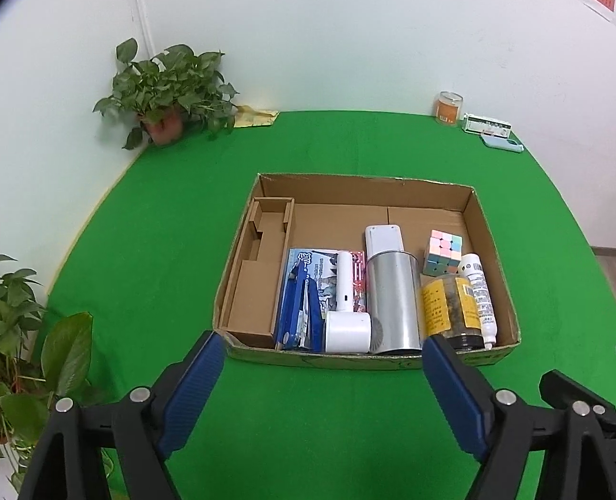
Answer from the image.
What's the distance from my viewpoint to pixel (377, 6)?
61.6 centimeters
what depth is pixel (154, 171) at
74.5 centimeters
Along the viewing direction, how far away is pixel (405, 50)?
70.9 centimeters
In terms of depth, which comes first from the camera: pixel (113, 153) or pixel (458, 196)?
pixel (458, 196)
